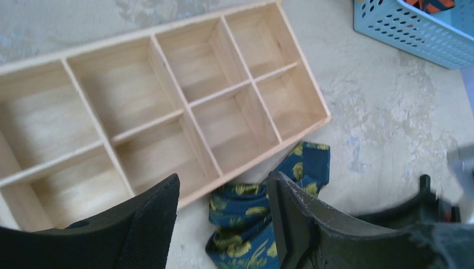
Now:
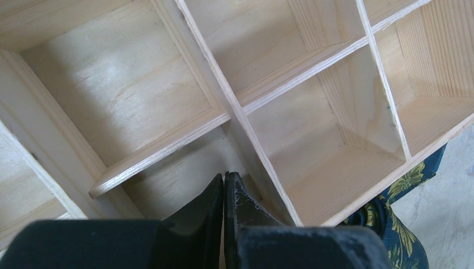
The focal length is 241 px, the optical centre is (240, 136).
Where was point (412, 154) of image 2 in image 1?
[283, 140]
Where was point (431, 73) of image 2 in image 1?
[301, 104]
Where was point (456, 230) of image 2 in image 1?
[352, 211]
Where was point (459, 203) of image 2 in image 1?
[348, 191]
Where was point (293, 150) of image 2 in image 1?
[223, 150]
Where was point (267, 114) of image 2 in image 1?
[205, 128]
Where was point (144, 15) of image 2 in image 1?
[135, 77]
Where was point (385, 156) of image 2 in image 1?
[271, 145]
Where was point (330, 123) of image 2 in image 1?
[245, 134]
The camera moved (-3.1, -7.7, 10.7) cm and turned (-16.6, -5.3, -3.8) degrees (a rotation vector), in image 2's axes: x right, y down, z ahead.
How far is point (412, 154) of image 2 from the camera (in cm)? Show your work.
In image 1: (283, 140)
Lens distortion: small
With the camera's turn undone = (283, 140) rotated by (16.6, 5.3, 3.8) degrees = (311, 72)
Shift in x = 311 - 412 = -101 px
Pixels from centre = 311 - 240 = 71 px
Depth = (focal length * move right - pixels from centre * move ahead) / shift = (241 * (-3.1) - 71 * 10.7) / (-101) = (-747.1 - 759.7) / (-101) = -1506.8 / (-101) = 14.9 cm
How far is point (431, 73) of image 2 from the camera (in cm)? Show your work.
In image 1: (301, 104)
Lens distortion: small
With the camera's turn undone = (301, 104) rotated by (16.6, 5.3, 3.8) degrees = (337, 31)
Shift in x = 337 - 431 = -94 px
Pixels from centre = 337 - 240 = 97 px
Depth = (focal length * move right - pixels from centre * move ahead) / shift = (241 * (-3.1) - 97 * 10.7) / (-94) = (-747.1 - 1037.9) / (-94) = -1785 / (-94) = 19.0 cm
